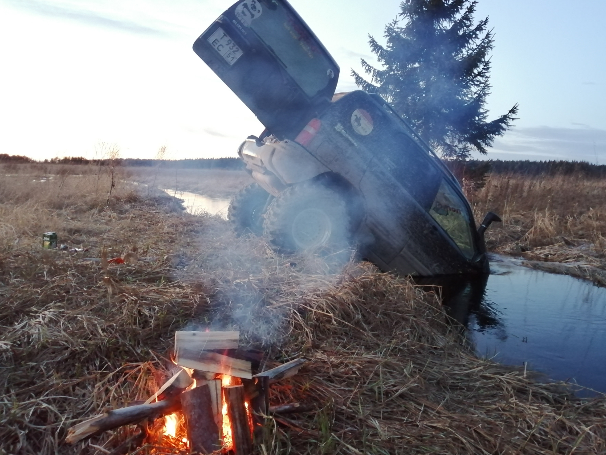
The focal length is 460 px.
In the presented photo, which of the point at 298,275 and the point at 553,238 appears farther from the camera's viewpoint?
the point at 553,238

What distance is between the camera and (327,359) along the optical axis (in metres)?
3.06

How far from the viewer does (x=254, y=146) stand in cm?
689

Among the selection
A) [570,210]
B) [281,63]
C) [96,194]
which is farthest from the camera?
[570,210]

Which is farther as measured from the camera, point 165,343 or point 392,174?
point 392,174

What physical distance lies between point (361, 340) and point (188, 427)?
1625mm

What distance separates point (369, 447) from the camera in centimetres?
230

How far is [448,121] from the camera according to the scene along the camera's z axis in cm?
1822

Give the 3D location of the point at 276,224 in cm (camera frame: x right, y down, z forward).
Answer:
(-32, -4, 561)

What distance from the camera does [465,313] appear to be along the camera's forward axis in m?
5.40

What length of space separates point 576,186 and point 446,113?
5.48 m

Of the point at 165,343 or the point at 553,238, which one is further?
the point at 553,238

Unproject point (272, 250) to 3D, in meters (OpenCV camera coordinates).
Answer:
(-0.37, 0.29, 5.63)

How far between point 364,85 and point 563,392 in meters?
17.6

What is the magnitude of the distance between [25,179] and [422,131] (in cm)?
1373

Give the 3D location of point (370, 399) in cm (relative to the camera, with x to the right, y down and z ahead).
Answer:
(40, 103, 273)

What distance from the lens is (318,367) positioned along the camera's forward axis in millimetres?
2951

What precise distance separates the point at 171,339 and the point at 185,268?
1421 millimetres

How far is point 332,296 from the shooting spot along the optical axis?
376 centimetres

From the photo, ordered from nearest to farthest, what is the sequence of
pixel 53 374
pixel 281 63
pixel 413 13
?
pixel 53 374
pixel 281 63
pixel 413 13

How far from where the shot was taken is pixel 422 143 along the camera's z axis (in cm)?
620

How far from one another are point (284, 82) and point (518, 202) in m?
11.8

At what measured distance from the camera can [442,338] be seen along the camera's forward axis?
392 cm
